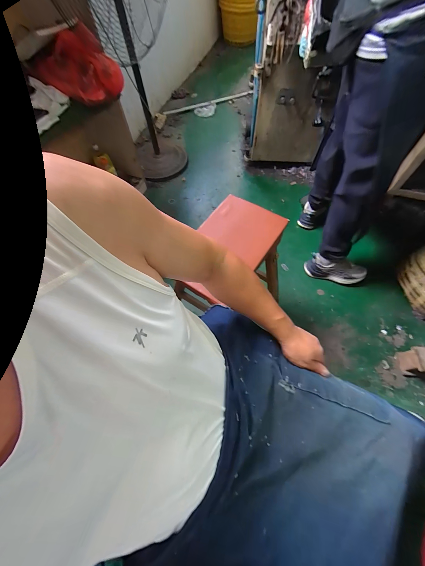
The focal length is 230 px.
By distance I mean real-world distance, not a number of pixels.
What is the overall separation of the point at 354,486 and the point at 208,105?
2.226 metres

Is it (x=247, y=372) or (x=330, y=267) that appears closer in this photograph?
(x=247, y=372)

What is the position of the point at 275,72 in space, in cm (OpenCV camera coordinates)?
(28.9, -96.7, 106.7)

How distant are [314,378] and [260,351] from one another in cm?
12.5

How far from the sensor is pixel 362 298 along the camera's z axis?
3.841ft

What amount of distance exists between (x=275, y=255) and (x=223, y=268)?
1.540 ft

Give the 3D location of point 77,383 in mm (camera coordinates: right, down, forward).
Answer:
(-109, 81, 188)

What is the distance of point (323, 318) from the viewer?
3.738 feet

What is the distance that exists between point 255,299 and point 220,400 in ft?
0.621

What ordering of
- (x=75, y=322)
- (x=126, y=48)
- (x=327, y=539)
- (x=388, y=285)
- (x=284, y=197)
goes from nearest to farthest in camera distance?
(x=75, y=322) < (x=327, y=539) < (x=126, y=48) < (x=388, y=285) < (x=284, y=197)

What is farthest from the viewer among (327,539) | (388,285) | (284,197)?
(284,197)

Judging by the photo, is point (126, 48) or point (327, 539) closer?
point (327, 539)

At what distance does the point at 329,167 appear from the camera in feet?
3.498

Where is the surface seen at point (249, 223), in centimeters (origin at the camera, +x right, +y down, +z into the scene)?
(12.2, -19.4, 75.9)

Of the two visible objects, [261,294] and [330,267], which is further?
[330,267]

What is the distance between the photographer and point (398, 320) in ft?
3.688

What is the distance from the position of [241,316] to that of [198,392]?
0.275 m

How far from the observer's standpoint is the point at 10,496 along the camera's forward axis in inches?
6.66

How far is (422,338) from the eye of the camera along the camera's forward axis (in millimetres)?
1074

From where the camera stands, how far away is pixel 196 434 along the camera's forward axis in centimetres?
27.9

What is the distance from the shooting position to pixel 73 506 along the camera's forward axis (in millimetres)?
205

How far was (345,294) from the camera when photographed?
1.174m

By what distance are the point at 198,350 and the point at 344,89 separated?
99.1cm
